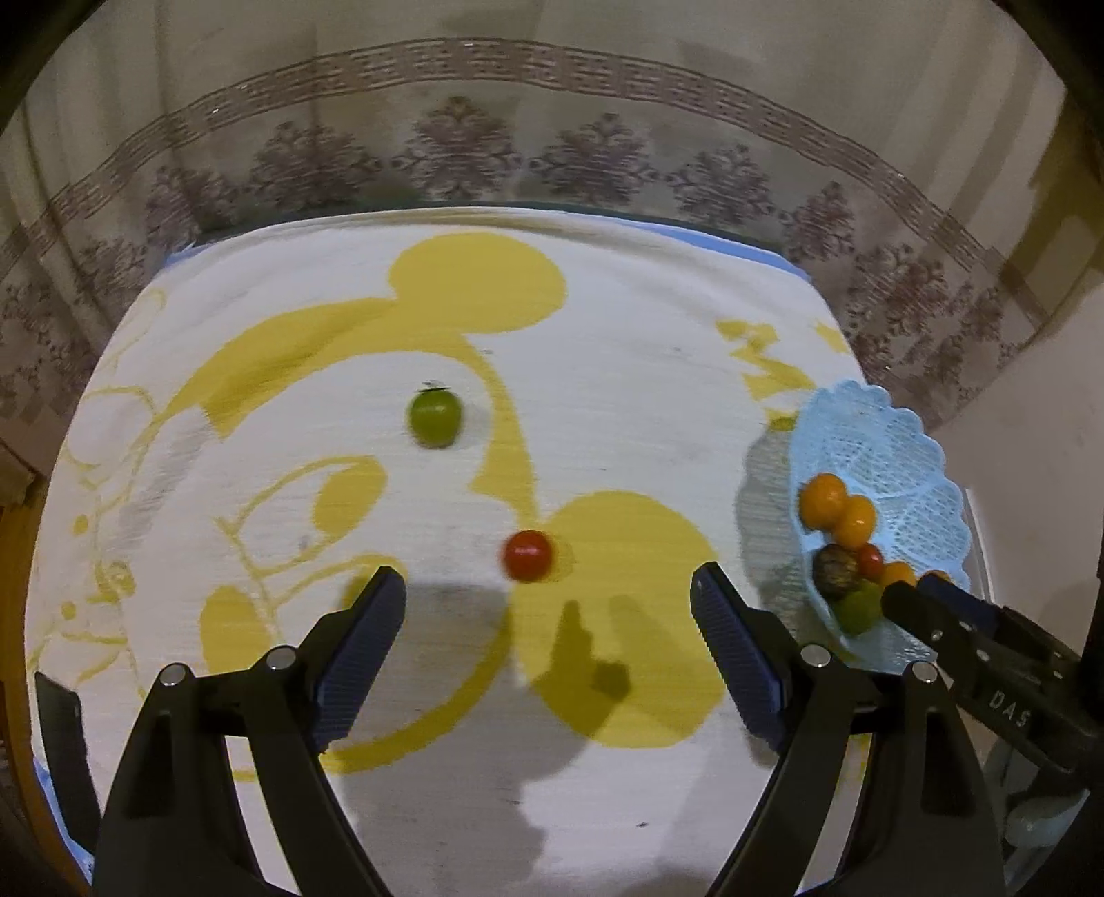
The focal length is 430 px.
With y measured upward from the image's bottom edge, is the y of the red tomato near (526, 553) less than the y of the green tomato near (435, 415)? Yes.
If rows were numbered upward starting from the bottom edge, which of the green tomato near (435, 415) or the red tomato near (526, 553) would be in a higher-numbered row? The green tomato.
